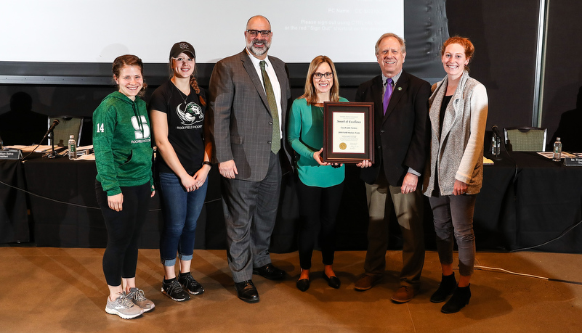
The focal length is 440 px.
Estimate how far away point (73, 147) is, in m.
3.59
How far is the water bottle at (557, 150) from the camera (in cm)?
360.4
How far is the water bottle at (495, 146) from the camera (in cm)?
370.7
